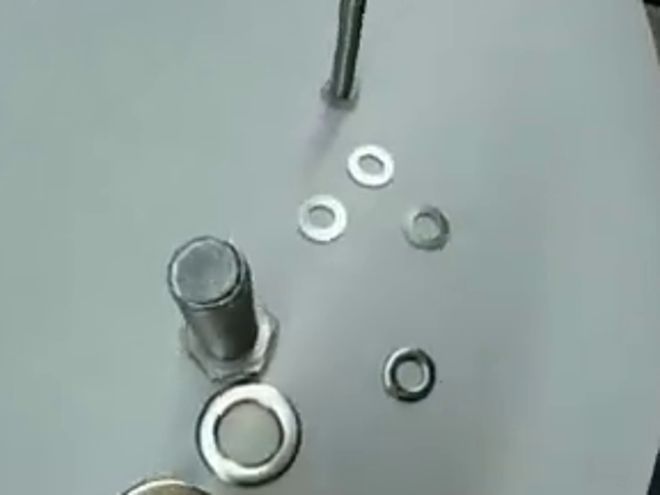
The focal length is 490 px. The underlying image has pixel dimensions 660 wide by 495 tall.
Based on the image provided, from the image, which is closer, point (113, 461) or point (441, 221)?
point (113, 461)

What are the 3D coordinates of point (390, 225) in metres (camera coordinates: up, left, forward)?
(0.009, -0.025, 0.194)

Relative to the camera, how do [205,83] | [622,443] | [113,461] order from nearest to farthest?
[113,461] < [622,443] < [205,83]

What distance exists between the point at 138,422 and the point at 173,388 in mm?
18

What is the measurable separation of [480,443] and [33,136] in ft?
0.775

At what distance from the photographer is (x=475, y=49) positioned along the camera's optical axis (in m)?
0.248

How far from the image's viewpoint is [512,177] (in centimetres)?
21.3

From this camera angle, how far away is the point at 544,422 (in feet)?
0.556

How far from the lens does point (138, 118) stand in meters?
0.205

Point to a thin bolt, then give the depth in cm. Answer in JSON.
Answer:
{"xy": [347, 44], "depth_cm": 18.5}

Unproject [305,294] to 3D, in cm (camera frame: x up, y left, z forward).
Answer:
(-1.7, 0.9, 17.9)

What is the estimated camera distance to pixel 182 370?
0.161 meters

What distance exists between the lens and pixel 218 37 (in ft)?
0.757

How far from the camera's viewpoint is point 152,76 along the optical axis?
0.216 metres

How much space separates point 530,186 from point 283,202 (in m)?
0.115

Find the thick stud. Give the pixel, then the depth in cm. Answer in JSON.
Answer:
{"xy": [218, 305], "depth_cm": 10.5}

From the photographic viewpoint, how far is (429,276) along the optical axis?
188 mm

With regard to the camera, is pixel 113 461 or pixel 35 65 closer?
pixel 113 461

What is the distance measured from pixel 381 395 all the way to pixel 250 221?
0.271ft
